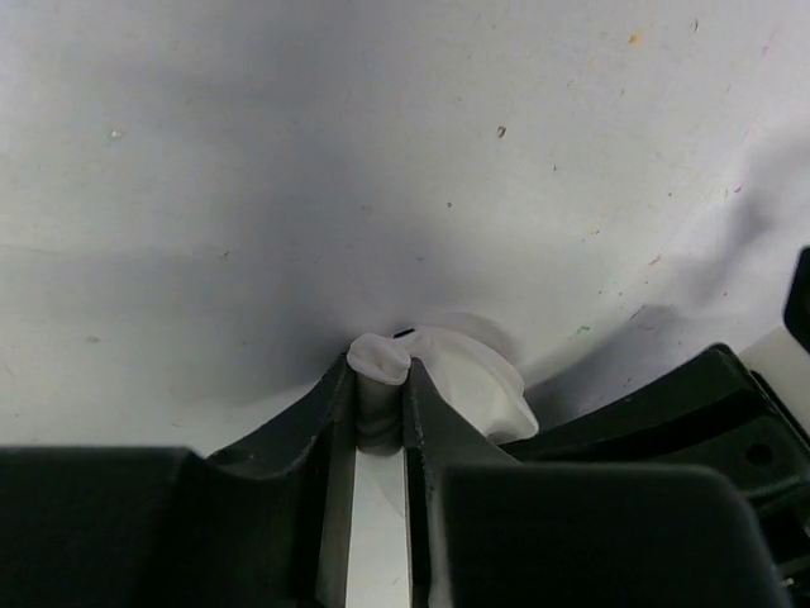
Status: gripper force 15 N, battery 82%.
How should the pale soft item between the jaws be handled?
Keep a gentle, steady grip on it and lift it slowly so it doesn't slip out.
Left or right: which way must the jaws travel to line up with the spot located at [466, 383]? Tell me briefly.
Hmm, right.
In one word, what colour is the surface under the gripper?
White
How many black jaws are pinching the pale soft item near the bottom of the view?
Two black jaws are pinching it.
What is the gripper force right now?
15 N
